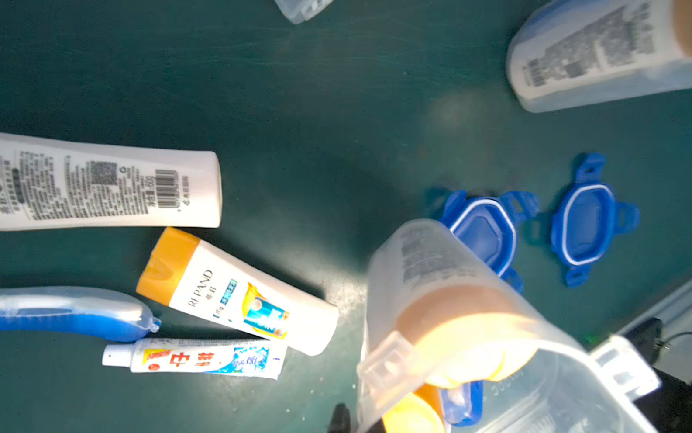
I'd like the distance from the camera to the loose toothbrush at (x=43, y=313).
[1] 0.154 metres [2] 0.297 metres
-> [1]
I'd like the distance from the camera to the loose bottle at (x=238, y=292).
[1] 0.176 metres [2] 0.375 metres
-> [1]
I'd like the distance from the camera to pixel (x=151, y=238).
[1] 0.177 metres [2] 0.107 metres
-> [1]
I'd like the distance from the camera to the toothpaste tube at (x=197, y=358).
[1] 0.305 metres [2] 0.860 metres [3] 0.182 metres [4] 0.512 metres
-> [3]
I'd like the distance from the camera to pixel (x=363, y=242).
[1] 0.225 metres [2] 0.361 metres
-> [1]
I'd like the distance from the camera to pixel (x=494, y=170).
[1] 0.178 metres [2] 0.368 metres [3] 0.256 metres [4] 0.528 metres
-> [3]
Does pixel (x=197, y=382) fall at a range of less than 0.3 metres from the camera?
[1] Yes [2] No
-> [1]
